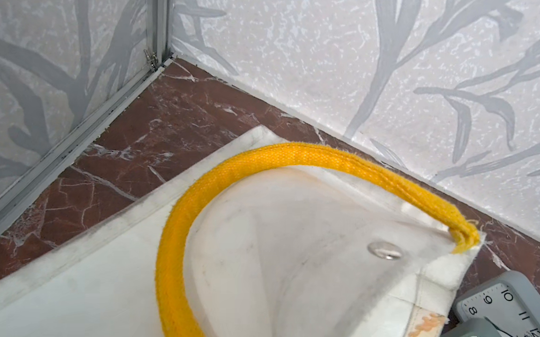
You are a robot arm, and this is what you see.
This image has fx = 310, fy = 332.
**distance camera the spot at pixel (x=173, y=88)
Report lengths in meters. No need to be exact. Digits only.**
0.54

**At what distance from the camera does the spot at pixel (x=493, y=28) appear in meters? No need to be exact. Digits only.**
0.45

**what depth is the spot at pixel (x=83, y=124) at
Report lengths in meters. No need to be exact. Digits only.**
0.51

**From the spot at pixel (x=83, y=124), how far is the spot at pixel (x=173, y=88) in meters? No need to be exact. Digits only.**
0.14

**Is the spot at pixel (x=189, y=11) in front of the spot at pixel (x=27, y=9), as seen from the camera?**
No.

**Between the spot at pixel (x=142, y=33) and the spot at pixel (x=493, y=28), what's the distance in meters? No need to be exact. Digits only.**
0.56

**I'm wondering how far the spot at pixel (x=189, y=11) is from the spot at pixel (x=27, y=9). Report lengths in meters. No need to be exact. Digits only.**
0.26

**Where along the depth axis is the spot at pixel (x=81, y=125), counting from the camera in meters? No need to be exact. Digits only.**
0.51

